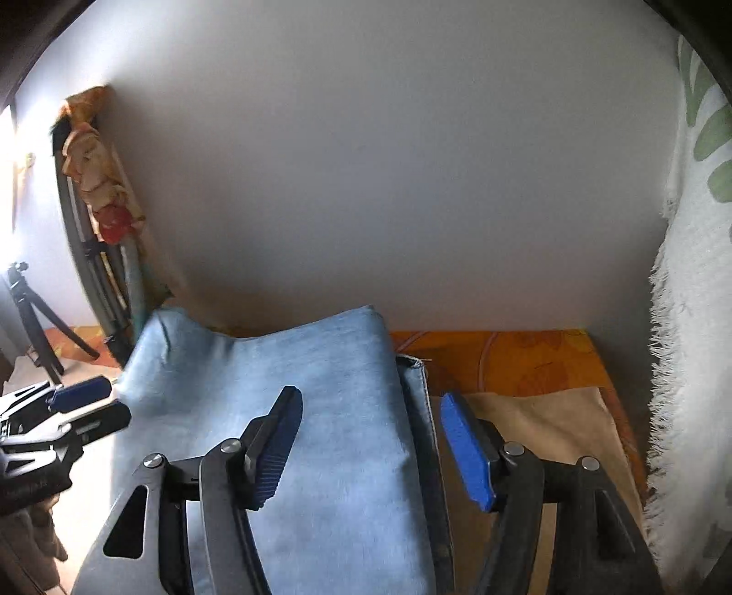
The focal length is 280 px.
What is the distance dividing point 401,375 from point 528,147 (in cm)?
20.4

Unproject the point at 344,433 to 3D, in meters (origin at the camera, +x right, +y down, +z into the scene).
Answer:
(-0.015, 0.074, 0.166)

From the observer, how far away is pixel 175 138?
0.155 m

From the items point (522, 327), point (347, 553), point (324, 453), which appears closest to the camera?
point (347, 553)

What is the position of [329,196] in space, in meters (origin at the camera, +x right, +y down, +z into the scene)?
(-0.030, -0.094, 0.202)

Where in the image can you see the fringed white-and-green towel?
(690, 366)

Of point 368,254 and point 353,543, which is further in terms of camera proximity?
point 368,254

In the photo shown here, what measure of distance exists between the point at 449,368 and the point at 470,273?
0.303 ft

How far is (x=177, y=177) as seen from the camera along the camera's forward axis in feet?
0.587

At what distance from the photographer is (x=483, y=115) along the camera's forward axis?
0.153 meters

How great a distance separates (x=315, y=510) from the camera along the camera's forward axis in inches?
5.19

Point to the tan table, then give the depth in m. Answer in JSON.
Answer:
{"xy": [548, 426], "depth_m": 0.195}

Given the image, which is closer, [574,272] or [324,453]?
[324,453]

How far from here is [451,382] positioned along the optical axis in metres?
0.244

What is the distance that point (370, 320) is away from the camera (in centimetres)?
22.5

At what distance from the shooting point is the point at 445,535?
123 mm

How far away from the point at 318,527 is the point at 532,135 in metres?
0.305

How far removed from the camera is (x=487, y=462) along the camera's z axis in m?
0.065

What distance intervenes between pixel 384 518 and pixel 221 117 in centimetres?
29.0
